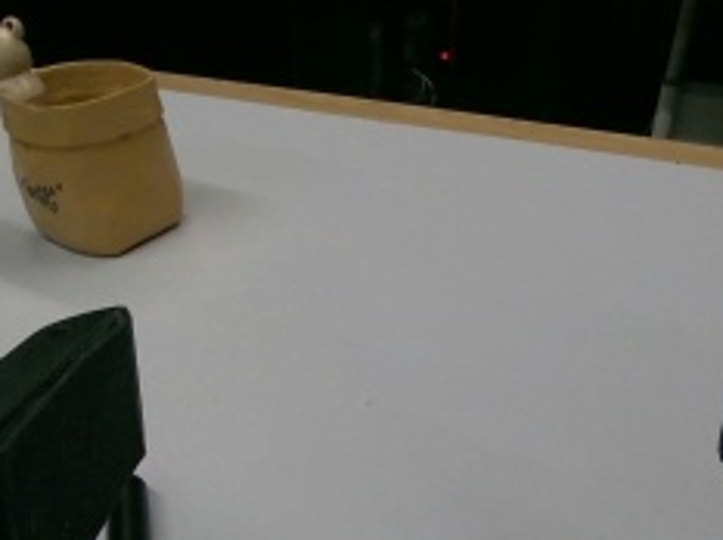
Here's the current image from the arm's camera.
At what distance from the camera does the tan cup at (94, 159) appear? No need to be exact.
31cm.

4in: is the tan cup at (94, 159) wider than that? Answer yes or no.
No.

